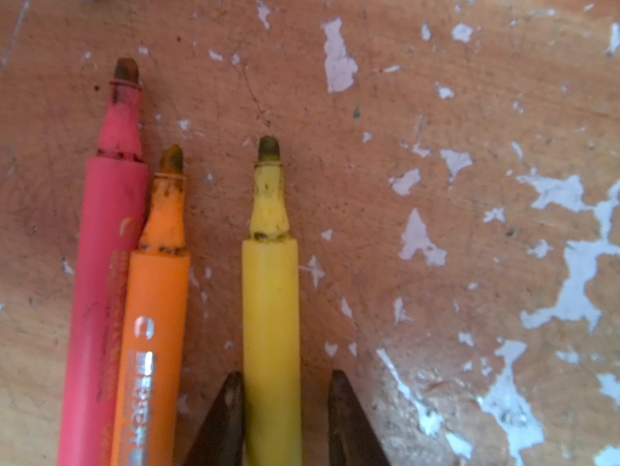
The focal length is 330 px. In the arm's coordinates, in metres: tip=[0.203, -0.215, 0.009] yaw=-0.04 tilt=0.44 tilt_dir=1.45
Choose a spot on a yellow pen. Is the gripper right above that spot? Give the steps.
Yellow pen: at (282, 372)
Going straight down, the gripper lands at: (279, 392)
Gap right in the picture ≈ 0.001 m
Gap up in the picture ≈ 0.011 m
Picture right, in the arm's axes = (cos(yaw), sin(yaw)) = (cos(-0.04), sin(-0.04)) = (0.999, -0.040)
Picture up, in the arm's axes = (-sin(yaw), cos(yaw)) = (0.040, 0.999)
Move = gap right * picture right + gap up * picture up = 0.001 * (0.999, -0.040) + 0.011 * (0.040, 0.999) = (0.001, 0.011) m
New position = tip + move = (0.203, -0.215) + (0.001, 0.011) = (0.204, -0.204) m
Distance to move = sqrt(0.001^2 + 0.011^2) = 0.011 m
Lined up (within 0.02 m)? 0.011 < 0.02, so yes
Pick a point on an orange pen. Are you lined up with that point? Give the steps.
Orange pen: at (158, 276)
Going straight down, the gripper lands at: (279, 392)
Gap right in the picture ≈ -0.031 m
Gap up in the picture ≈ 0.034 m
Picture right, in the arm's axes = (cos(yaw), sin(yaw)) = (cos(-0.04), sin(-0.04)) = (0.999, -0.040)
Picture up, in the arm's axes = (-sin(yaw), cos(yaw)) = (0.040, 0.999)
Move = gap right * picture right + gap up * picture up = -0.031 * (0.999, -0.040) + 0.034 * (0.040, 0.999) = (-0.030, 0.035) m
New position = tip + move = (0.203, -0.215) + (-0.030, 0.035) = (0.173, -0.180) m
Distance to move = sqrt((-0.030)^2 + 0.035^2) = 0.046 m
Lined up (within 0.02 m)? 0.046 >= 0.02, so no
